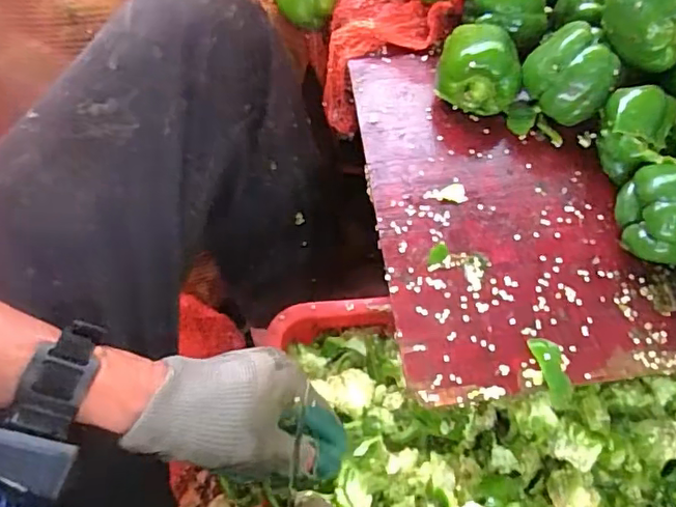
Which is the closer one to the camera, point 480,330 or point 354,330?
point 480,330

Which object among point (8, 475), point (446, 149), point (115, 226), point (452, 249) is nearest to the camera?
point (8, 475)

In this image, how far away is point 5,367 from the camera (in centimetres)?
36.8

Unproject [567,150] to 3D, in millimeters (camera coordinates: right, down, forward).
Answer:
(228, -102, 564)

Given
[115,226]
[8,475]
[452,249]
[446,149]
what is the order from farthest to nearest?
[446,149], [452,249], [115,226], [8,475]

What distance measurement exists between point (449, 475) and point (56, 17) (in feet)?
1.881

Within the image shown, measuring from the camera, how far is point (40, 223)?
0.454 metres

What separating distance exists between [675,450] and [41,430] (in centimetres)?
51.3

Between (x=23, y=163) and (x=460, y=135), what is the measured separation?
372 mm

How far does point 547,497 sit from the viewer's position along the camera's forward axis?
531 millimetres

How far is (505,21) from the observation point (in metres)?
0.568

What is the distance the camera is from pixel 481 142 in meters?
0.571

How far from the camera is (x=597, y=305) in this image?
0.487 m

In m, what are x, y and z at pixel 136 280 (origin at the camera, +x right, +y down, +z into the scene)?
(-0.154, 0.021, 0.474)

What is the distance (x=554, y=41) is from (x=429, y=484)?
0.408 metres

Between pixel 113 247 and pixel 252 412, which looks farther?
pixel 113 247

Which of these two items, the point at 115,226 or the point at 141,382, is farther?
the point at 115,226

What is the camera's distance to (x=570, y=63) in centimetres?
51.4

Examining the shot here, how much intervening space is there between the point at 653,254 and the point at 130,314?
1.419 feet

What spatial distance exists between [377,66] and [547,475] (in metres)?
0.443

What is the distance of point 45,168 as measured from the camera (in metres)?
0.457

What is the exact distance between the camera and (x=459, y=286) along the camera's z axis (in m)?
0.499

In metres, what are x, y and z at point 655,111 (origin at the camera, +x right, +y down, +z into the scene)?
(0.278, -0.125, 0.490)
